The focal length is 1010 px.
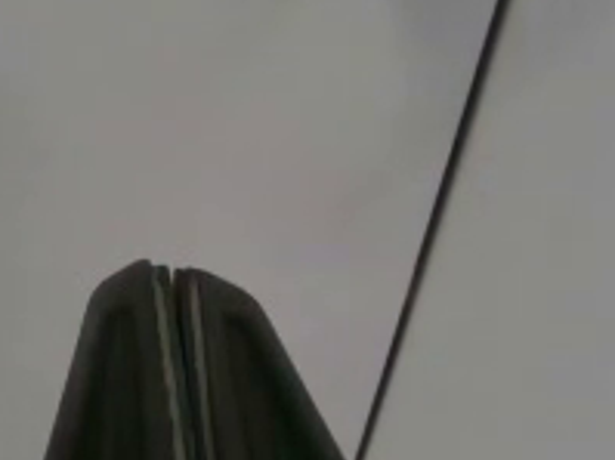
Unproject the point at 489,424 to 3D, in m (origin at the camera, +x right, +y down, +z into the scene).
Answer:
(0.079, 0.088, 0.473)

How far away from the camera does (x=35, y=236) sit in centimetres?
40.1

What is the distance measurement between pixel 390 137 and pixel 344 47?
40 mm

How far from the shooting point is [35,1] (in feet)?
1.074

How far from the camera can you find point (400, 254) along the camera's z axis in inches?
15.90

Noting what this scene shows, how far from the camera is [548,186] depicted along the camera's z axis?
37.8 centimetres

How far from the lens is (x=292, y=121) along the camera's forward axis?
362mm

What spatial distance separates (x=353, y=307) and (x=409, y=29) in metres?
0.131

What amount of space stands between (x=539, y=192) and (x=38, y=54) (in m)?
0.181

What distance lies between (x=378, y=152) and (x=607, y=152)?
0.073 metres

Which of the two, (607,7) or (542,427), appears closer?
(607,7)

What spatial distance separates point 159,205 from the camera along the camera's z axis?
389 mm

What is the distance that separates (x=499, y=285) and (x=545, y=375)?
5.8 cm

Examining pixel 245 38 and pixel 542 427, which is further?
pixel 542 427

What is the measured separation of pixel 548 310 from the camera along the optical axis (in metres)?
0.419

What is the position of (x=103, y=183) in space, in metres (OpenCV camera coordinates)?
(-0.078, -0.018, 0.381)

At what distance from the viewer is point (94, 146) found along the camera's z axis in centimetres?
37.0

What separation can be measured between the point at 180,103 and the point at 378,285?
0.376ft

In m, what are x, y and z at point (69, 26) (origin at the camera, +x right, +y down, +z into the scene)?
(-0.079, -0.068, 0.334)

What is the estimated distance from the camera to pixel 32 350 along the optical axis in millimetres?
451

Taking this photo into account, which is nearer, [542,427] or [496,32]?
[496,32]
